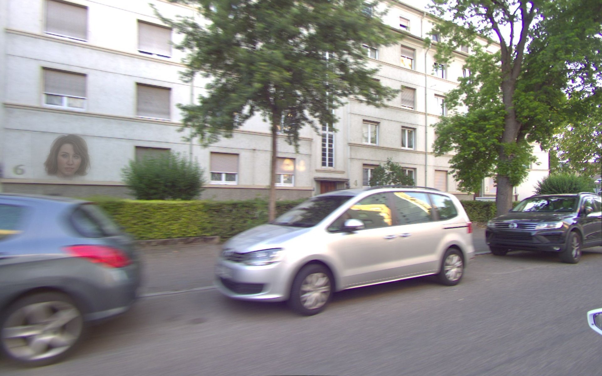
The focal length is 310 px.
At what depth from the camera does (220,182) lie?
1699cm

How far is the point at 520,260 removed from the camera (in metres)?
7.67

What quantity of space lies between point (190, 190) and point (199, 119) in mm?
4061

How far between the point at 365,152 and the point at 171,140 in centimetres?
1259

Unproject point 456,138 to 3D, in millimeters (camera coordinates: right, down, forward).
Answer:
(7568, -2434, 15231)

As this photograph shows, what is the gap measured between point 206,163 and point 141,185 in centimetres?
558

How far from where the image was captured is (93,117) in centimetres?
1413

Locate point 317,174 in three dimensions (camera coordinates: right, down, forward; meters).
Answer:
(0.94, -0.95, 19.95)

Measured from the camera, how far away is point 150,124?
1524 cm

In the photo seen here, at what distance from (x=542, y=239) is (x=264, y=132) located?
14.0 metres

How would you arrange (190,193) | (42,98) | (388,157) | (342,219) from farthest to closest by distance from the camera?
(388,157) > (42,98) > (190,193) > (342,219)

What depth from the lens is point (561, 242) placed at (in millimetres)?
7270

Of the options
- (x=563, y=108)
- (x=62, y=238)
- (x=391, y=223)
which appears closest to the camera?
(x=62, y=238)

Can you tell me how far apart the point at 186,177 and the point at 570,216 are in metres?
11.8

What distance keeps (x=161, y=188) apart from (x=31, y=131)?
688 centimetres

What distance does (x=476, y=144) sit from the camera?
588 inches

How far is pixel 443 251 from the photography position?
5.45 m

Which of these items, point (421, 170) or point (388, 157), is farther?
point (421, 170)

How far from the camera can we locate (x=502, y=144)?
584 inches

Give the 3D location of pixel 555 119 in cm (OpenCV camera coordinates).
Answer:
(1240, -335, 1519)

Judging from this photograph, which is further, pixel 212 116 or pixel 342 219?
pixel 212 116

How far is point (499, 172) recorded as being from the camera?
1505 cm

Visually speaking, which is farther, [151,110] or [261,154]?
[261,154]
